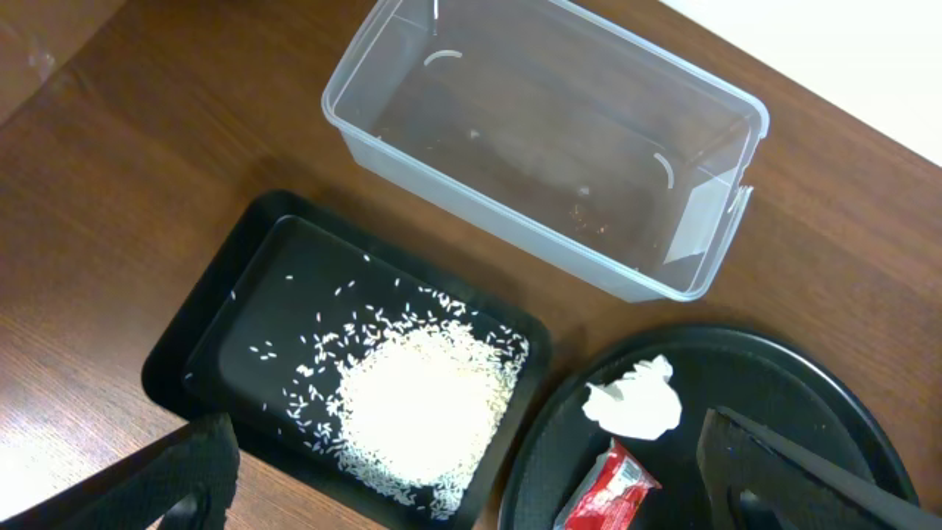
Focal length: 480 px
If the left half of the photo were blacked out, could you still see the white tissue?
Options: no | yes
yes

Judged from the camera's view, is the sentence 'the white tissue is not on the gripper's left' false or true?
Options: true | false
true

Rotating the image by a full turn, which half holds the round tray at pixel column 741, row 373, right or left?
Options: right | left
right

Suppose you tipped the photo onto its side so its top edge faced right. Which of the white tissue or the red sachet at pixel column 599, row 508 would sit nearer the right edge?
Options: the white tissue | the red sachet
the white tissue

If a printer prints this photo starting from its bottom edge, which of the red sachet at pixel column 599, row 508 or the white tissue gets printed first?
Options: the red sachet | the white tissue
the red sachet

